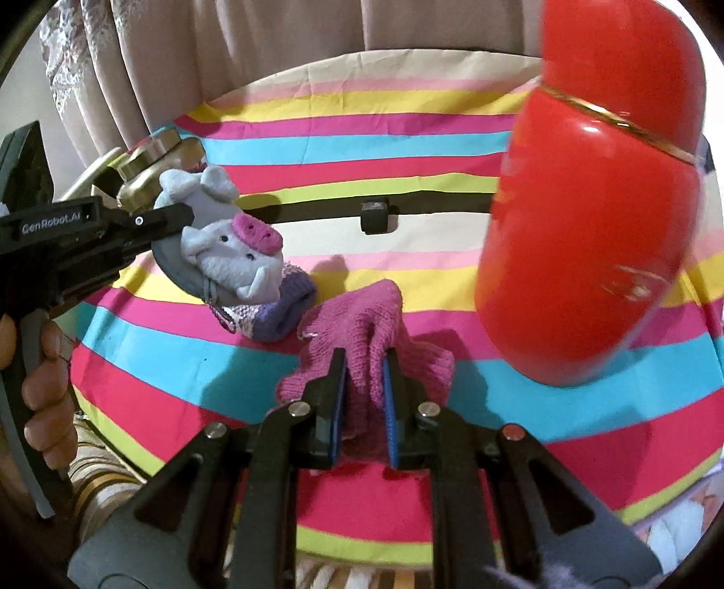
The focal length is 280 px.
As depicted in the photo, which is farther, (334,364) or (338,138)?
(338,138)

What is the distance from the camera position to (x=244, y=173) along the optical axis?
1.438 ft

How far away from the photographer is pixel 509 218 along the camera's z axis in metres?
0.125

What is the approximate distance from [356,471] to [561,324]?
0.149 m

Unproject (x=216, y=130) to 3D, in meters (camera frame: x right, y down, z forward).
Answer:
(-0.312, -0.314, 0.456)

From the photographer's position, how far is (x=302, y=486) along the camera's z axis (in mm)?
146

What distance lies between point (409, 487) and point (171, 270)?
192mm

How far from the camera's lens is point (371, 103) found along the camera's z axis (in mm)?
423

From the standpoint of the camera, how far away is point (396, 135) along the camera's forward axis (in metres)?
0.431

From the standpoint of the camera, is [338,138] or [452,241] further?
[338,138]

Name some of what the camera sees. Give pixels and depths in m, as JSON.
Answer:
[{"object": "striped desk", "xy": [158, 354], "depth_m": 0.238}, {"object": "pink knitted glove", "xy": [366, 330], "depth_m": 0.114}, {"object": "plush pig pouch", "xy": [235, 253], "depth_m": 0.149}]

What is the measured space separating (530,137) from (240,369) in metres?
0.255

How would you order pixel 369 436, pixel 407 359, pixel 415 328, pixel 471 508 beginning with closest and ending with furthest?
1. pixel 471 508
2. pixel 369 436
3. pixel 407 359
4. pixel 415 328

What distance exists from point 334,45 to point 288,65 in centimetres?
9.7

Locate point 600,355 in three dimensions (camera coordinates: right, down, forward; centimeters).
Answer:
(13.4, 4.2, 11.3)

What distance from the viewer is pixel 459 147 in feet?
1.284

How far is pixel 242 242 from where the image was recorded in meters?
0.156

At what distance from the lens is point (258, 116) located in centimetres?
45.4
